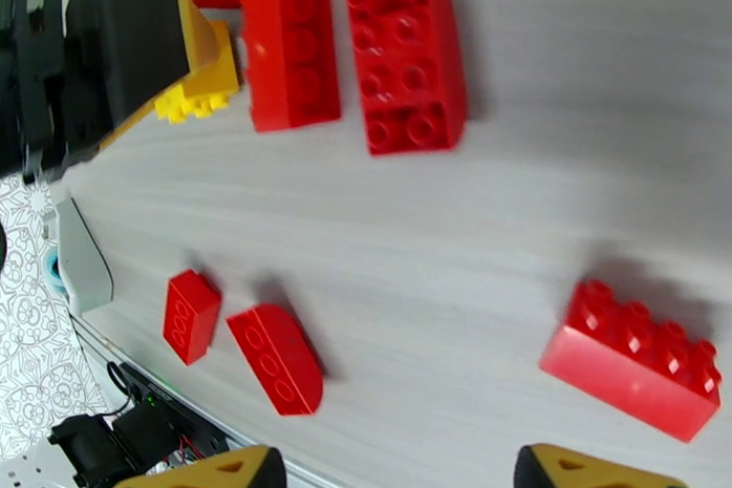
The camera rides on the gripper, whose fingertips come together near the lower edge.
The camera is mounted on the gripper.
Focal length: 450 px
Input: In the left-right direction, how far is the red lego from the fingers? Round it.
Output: Right: 7 cm
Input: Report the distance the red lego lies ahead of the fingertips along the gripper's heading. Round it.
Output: Approximately 3 cm
